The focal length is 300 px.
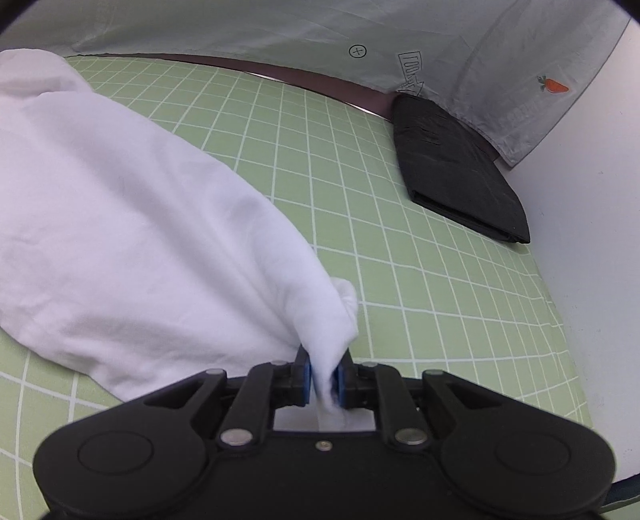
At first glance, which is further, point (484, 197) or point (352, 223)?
point (484, 197)

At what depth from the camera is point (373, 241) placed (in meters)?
0.277

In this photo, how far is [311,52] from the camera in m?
0.369

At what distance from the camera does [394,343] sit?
8.71 inches

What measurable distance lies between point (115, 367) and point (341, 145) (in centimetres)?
35.3

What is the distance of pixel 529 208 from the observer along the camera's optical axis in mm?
473

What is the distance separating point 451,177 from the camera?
38.7cm

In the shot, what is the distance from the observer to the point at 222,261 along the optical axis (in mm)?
146

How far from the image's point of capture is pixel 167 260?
14.4cm

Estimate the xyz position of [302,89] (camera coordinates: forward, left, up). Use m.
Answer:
(0.432, 0.041, 0.318)

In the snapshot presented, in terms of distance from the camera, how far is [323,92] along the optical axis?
450 millimetres

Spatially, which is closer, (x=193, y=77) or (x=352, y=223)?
(x=352, y=223)

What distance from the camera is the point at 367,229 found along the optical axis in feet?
0.927

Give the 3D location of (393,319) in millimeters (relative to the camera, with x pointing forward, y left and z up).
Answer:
(234, -54, -34)

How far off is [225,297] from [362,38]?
445 millimetres

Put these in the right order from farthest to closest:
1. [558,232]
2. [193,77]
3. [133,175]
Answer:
[558,232], [193,77], [133,175]

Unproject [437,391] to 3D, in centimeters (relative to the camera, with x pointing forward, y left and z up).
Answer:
(7.4, -3.1, -3.1)

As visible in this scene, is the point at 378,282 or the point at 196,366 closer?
the point at 196,366

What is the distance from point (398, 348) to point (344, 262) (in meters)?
0.082

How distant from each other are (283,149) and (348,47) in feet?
0.795

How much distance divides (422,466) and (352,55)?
0.514 meters

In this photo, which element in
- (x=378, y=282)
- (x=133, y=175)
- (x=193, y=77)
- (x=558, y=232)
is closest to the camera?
(x=133, y=175)

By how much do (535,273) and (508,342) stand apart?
0.227m
